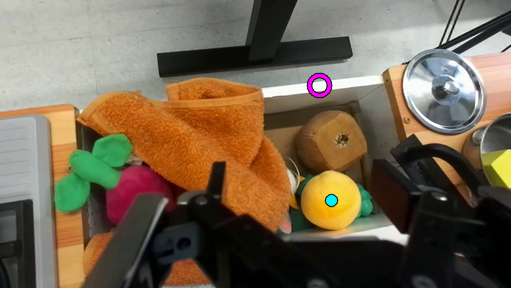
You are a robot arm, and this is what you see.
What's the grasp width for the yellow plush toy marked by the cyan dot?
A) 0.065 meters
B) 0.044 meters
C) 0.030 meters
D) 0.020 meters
A)
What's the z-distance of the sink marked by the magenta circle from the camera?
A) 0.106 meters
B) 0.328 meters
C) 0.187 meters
B)
